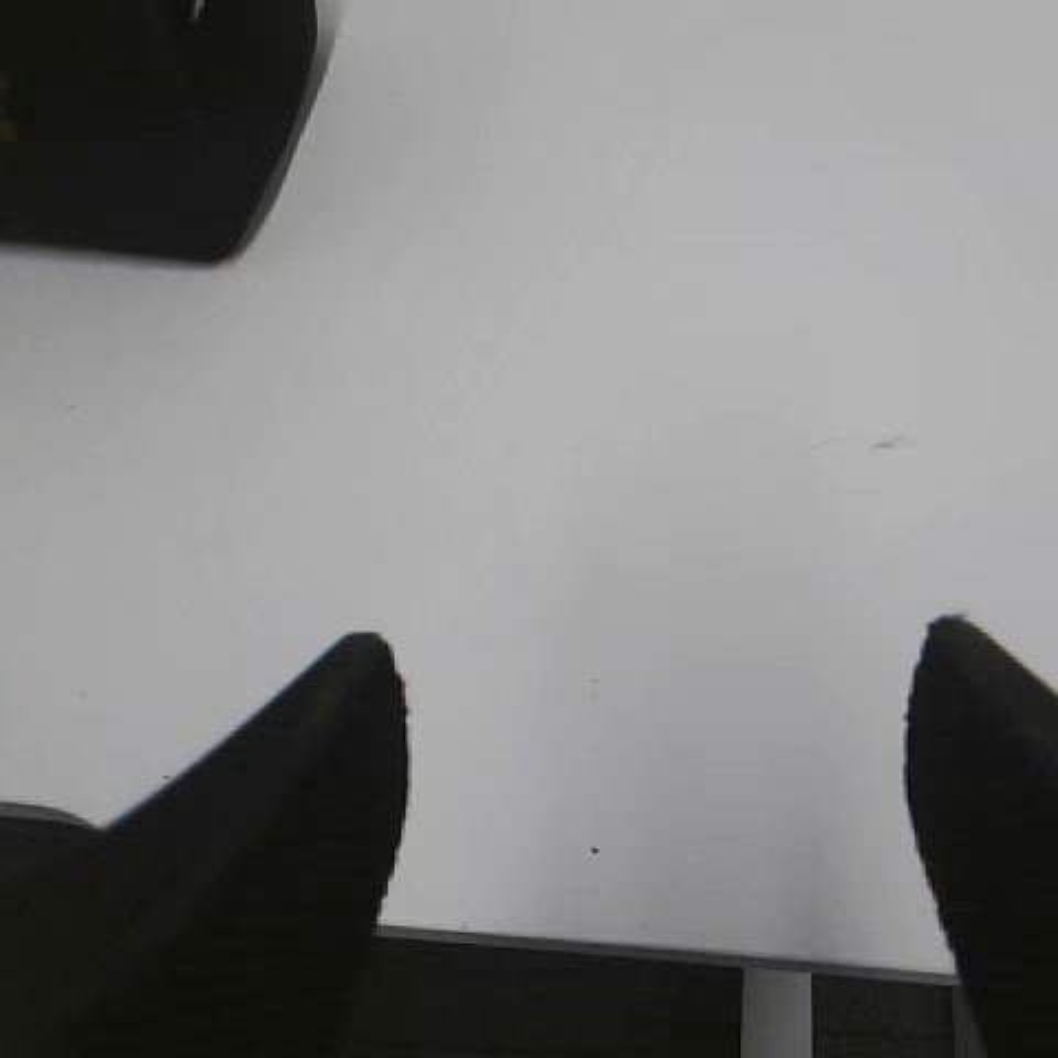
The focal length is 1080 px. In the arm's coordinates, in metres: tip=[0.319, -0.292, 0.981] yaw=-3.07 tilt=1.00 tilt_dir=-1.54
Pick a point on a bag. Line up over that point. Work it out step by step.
Bag: pixel (144, 124)
Going straight down, the gripper lands at: (604, 1007)
Gap right in the picture ~ -0.177 m
Gap up in the picture ~ 0.294 m
Picture right, in the arm's axes = (cos(yaw), sin(yaw)) = (cos(-3.07), sin(-3.07)) = (-0.997, -0.072)
Picture up, in the arm's axes = (-sin(yaw), cos(yaw)) = (0.072, -0.997)
Move = gap right * picture right + gap up * picture up = -0.177 * (-0.997, -0.072) + 0.294 * (0.072, -0.997) = (0.198, -0.280) m
Target = tip + move = (0.319, -0.292) + (0.198, -0.280) = (0.517, -0.572) m
Distance to move = sqrt(0.198**2 + (-0.280)**2) = 0.343 m
Lined up before the move (within 0.02 m)? 0.343 >= 0.02, so no
